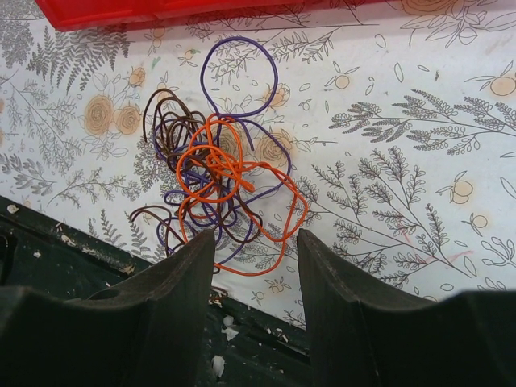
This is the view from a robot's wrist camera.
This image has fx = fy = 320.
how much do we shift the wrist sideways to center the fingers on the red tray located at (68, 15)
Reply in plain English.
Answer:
Close to 0.166 metres left.
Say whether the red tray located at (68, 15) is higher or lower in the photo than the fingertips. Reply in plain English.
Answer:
In the photo, the red tray located at (68, 15) appears higher than the fingertips.
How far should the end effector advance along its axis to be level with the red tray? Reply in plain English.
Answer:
0.217 metres or so.
